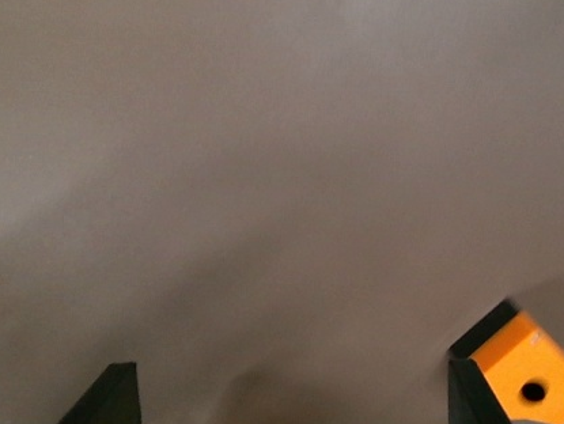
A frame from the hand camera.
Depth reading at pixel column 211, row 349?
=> 48.3 centimeters
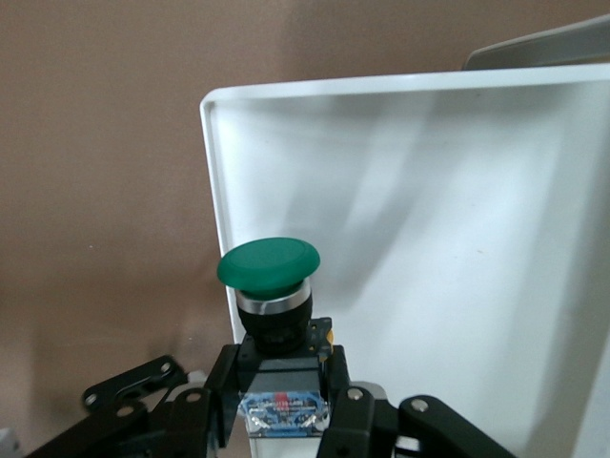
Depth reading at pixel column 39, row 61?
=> 23.1 centimeters
